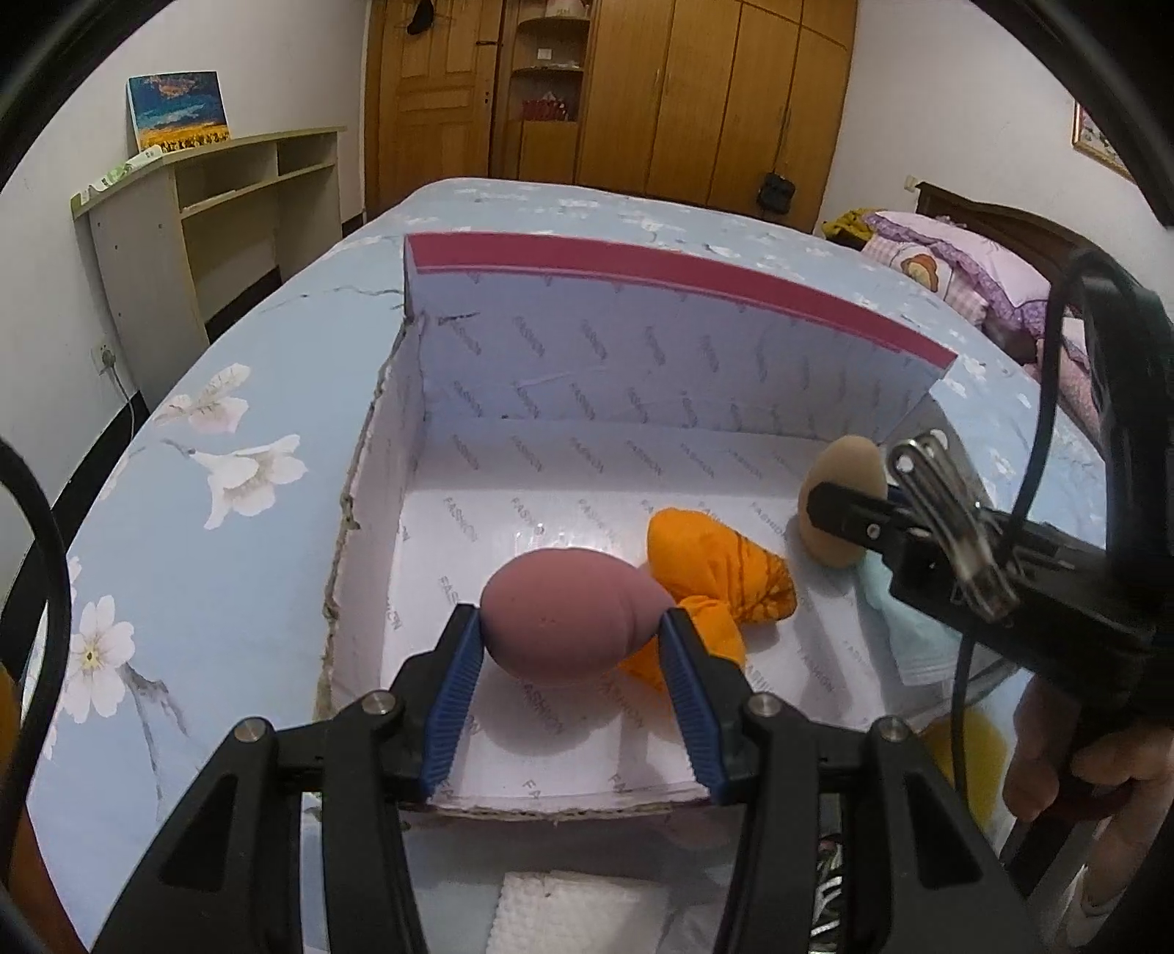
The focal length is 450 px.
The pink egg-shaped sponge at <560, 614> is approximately 4.4cm in width.
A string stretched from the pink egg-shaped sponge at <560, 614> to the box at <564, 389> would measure 12.0cm.
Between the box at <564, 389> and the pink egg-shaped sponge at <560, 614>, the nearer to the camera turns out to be the pink egg-shaped sponge.
